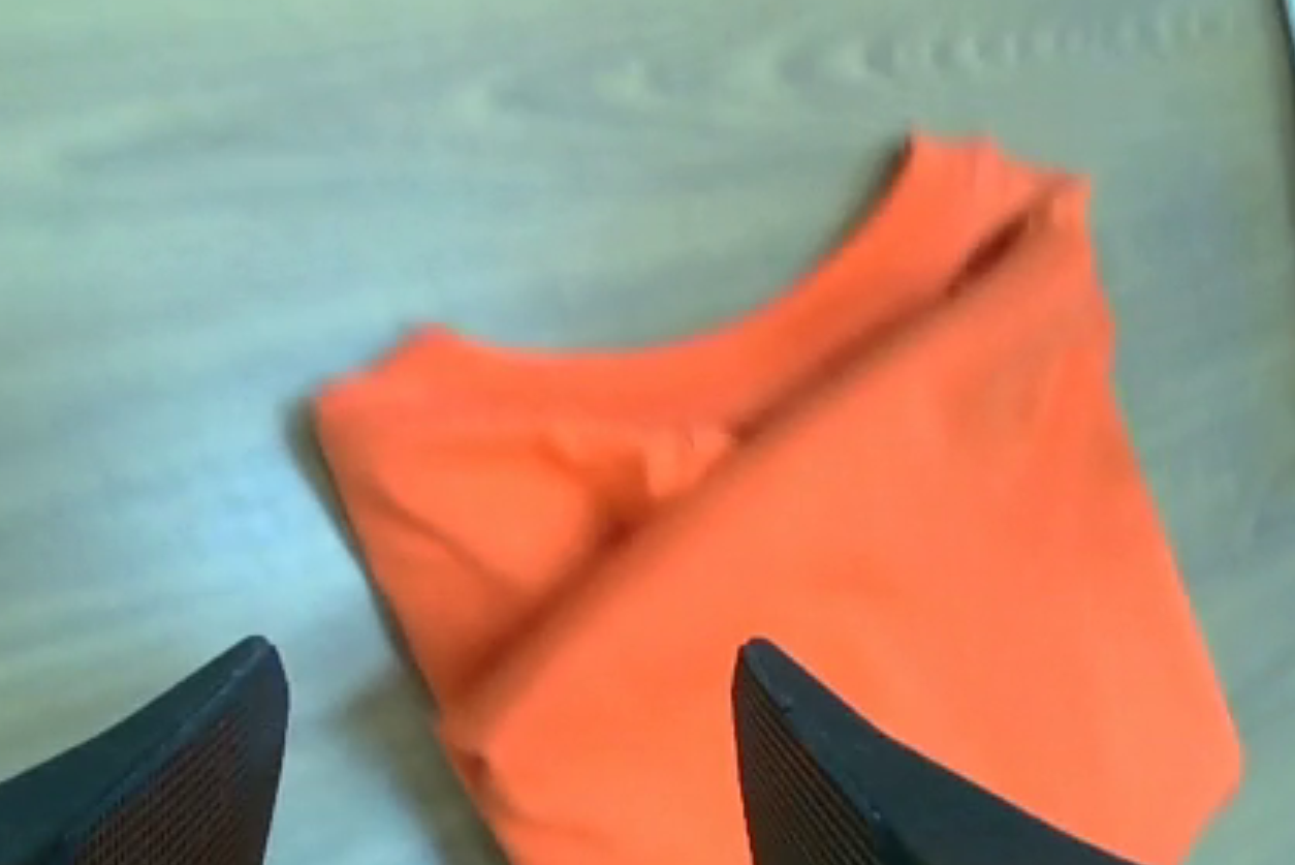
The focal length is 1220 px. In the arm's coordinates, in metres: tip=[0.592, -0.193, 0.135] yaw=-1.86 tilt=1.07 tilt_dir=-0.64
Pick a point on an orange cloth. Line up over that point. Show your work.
Orange cloth: pixel (878, 479)
Where the gripper would land: (229, 651)
Gap right in the image: about 0.140 m
Gap up in the image: about 0.039 m
Image right, in the arm's axes = (cos(yaw), sin(yaw)) = (cos(-1.86), sin(-1.86)) = (-0.285, -0.958)
Image up, in the arm's axes = (-sin(yaw), cos(yaw)) = (0.958, -0.285)
Move = gap right * image right + gap up * image up = 0.140 * (-0.285, -0.958) + 0.039 * (0.958, -0.285) = (-0.003, -0.145) m
Goal = tip + move = (0.592, -0.193) + (-0.003, -0.145) = (0.589, -0.338) m
Length of the move = sqrt((-0.003)^2 + (-0.145)^2) = 0.145 m
Lined up before the move (within 0.02 m)? 0.145 >= 0.02, so no
